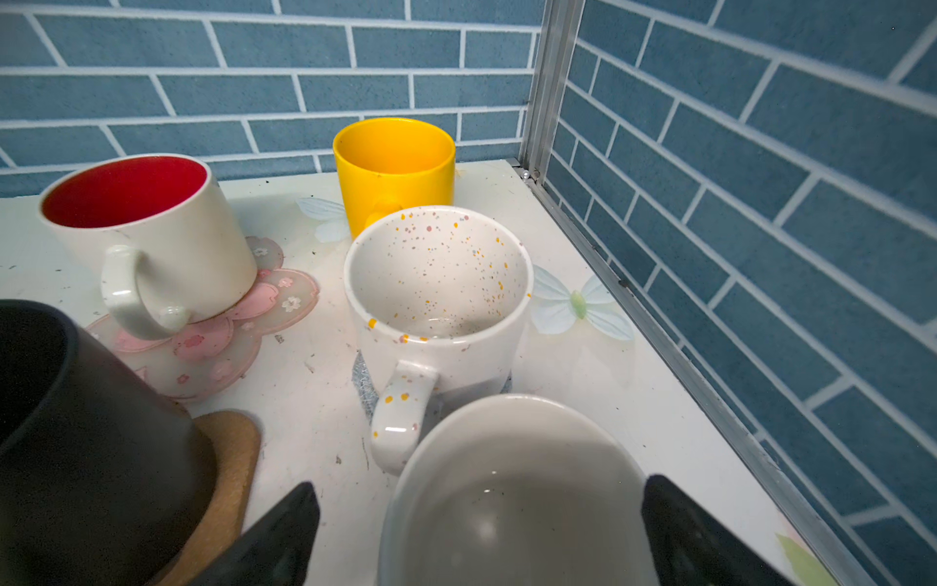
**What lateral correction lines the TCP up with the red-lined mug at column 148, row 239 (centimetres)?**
left by 18.7 cm

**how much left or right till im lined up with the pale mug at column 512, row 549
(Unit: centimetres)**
right by 1.9 cm

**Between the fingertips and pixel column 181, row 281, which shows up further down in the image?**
the fingertips

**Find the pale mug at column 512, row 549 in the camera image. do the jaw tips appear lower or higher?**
higher

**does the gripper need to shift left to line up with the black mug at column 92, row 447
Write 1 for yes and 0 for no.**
1

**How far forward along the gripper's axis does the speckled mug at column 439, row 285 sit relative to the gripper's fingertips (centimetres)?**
about 14.2 cm

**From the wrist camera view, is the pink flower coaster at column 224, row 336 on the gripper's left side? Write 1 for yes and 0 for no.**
1

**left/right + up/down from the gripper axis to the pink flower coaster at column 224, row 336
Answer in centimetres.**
left by 18.1 cm, down by 3.7 cm

